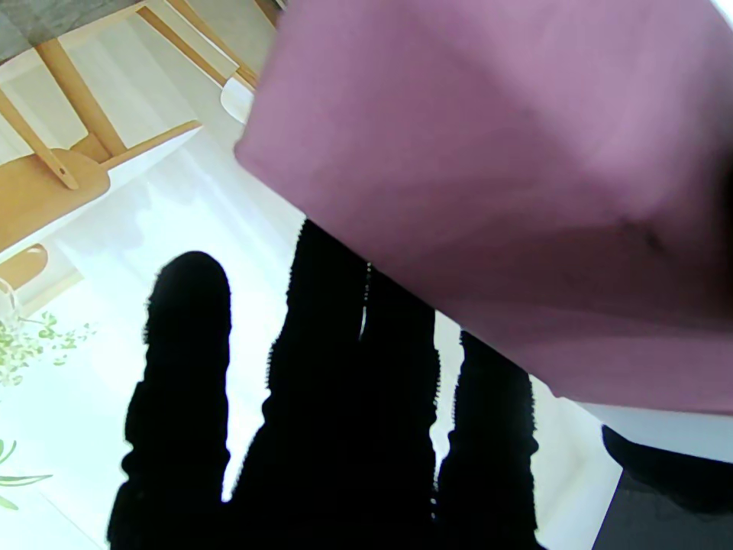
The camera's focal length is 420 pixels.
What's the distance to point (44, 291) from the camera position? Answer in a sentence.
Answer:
Point (44, 291) sits 13.0in from the camera.
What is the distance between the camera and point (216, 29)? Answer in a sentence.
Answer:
The z-distance from the camera to point (216, 29) is 16.1in.
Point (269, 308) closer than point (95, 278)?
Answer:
no
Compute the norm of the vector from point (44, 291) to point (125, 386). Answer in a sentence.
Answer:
Point (125, 386) lies at a distance from point (44, 291) of about 3.8in.
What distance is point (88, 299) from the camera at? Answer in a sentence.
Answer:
As far as I can tell, point (88, 299) is 13.5in from the camera.
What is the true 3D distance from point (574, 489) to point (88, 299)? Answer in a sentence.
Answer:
The real-world distance between point (574, 489) and point (88, 299) is approximately 28.1in.
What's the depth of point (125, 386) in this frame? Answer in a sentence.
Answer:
In camera coordinates, point (125, 386) has a depth of 13.7in.
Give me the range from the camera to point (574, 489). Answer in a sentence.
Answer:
The image puts point (574, 489) at a depth of 25.7in.
